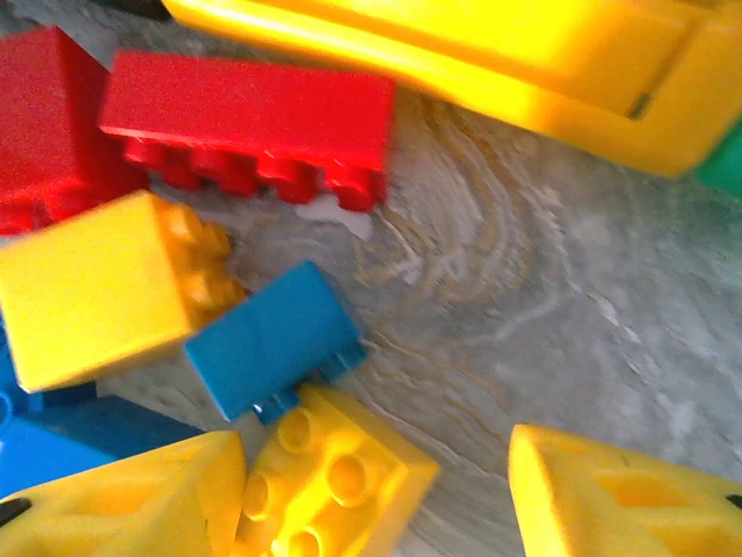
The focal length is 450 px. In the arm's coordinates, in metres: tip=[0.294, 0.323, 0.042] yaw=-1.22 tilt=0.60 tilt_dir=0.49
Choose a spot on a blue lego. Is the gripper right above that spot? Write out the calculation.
Blue lego: pixel (292, 331)
Going straight down, the gripper lands at: (379, 447)
Error right in the image: about -0.015 m
Error up in the image: about 0.025 m
Image right, in the arm's axes = (cos(yaw), sin(yaw)) = (cos(-1.22), sin(-1.22)) = (0.344, -0.939)
Image up, in the arm's axes = (-sin(yaw), cos(yaw)) = (0.939, 0.344)
Move = error right * image right + error up * image up = -0.015 * (0.344, -0.939) + 0.025 * (0.939, 0.344) = (0.018, 0.023) m
New position = tip + move = (0.294, 0.323) + (0.018, 0.023) = (0.312, 0.346) m
Length of the move = sqrt(0.018^2 + 0.023^2) = 0.029 m
Lined up (within 0.02 m)? 0.029 >= 0.02, so no
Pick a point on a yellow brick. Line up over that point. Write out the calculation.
Yellow brick: pixel (336, 487)
Going straight down, the gripper lands at: (379, 447)
Error right in the image: about -0.008 m
Error up in the image: about -0.008 m
Image right, in the arm's axes = (cos(yaw), sin(yaw)) = (cos(-1.22), sin(-1.22)) = (0.344, -0.939)
Image up, in the arm's axes = (-sin(yaw), cos(yaw)) = (0.939, 0.344)
Move = error right * image right + error up * image up = -0.008 * (0.344, -0.939) + (-0.008) * (0.939, 0.344) = (-0.010, 0.005) m
New position = tip + move = (0.294, 0.323) + (-0.010, 0.005) = (0.284, 0.328) m
Length of the move = sqrt((-0.010)^2 + 0.005^2) = 0.011 m
Lined up before the move (within 0.02 m)? 0.011 < 0.02, so yes
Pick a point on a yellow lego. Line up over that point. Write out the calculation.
Yellow lego: pixel (111, 284)
Going straight down, the gripper lands at: (379, 447)
Error right in the image: about -0.054 m
Error up in the image: about 0.035 m
Image right, in the arm's axes = (cos(yaw), sin(yaw)) = (cos(-1.22), sin(-1.22)) = (0.344, -0.939)
Image up, in the arm's axes = (-sin(yaw), cos(yaw)) = (0.939, 0.344)
Move = error right * image right + error up * image up = -0.054 * (0.344, -0.939) + 0.035 * (0.939, 0.344) = (0.014, 0.063) m
New position = tip + move = (0.294, 0.323) + (0.014, 0.063) = (0.308, 0.386) m
Length of the move = sqrt(0.014^2 + 0.063^2) = 0.065 m
Lined up before the move (within 0.02 m)? 0.065 >= 0.02, so no
